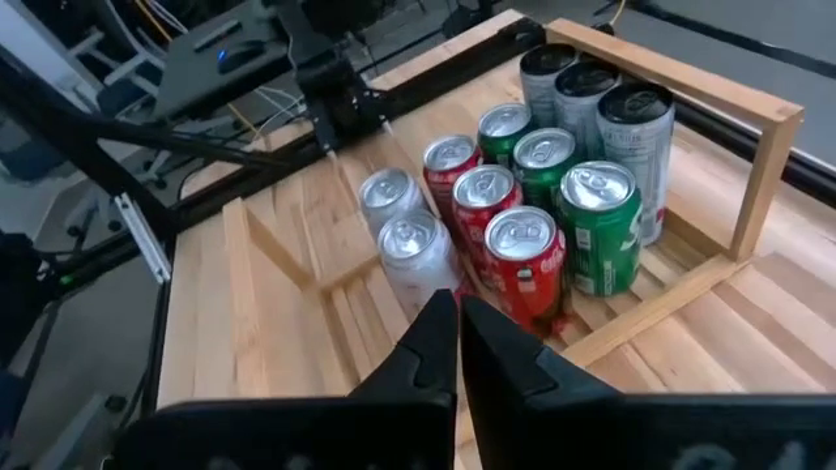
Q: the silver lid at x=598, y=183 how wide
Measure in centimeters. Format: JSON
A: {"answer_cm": 5}
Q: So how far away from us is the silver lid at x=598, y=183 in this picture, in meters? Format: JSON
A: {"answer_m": 0.33}
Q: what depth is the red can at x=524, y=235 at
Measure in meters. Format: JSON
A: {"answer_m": 0.32}
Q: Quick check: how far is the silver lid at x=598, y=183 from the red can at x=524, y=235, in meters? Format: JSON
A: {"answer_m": 0.07}
